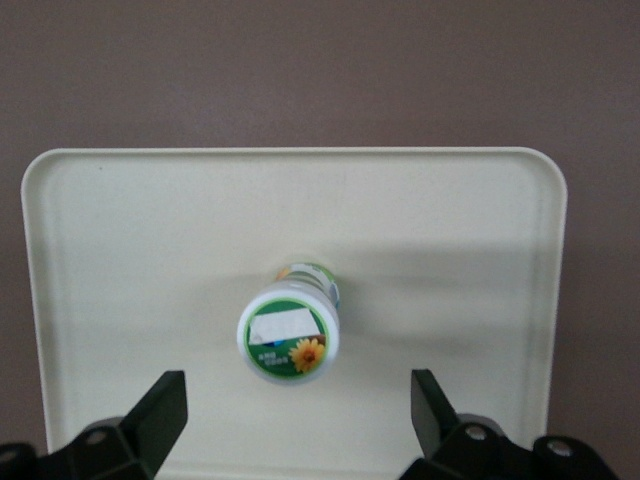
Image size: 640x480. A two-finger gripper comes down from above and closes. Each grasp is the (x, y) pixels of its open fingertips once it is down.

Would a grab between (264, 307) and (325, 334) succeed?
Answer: No

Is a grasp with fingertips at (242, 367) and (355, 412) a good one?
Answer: No

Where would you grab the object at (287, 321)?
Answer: [[235, 296], [354, 345]]

